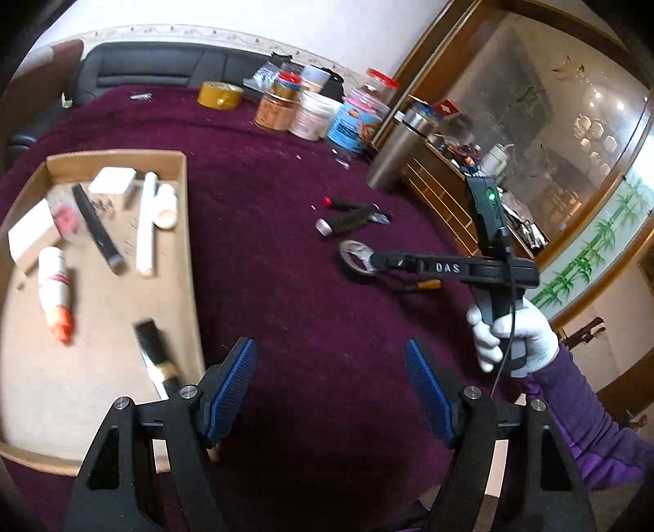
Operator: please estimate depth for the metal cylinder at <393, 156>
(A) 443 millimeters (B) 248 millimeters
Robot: (A)
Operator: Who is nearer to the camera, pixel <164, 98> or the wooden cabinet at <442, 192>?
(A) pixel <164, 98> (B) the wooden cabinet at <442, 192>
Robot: (A)
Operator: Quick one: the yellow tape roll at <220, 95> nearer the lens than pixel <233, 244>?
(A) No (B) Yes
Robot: (A)
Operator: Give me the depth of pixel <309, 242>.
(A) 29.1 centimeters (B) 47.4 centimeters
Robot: (A)
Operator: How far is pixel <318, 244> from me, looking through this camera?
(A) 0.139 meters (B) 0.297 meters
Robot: (B)
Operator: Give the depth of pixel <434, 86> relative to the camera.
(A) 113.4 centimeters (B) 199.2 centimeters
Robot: (A)
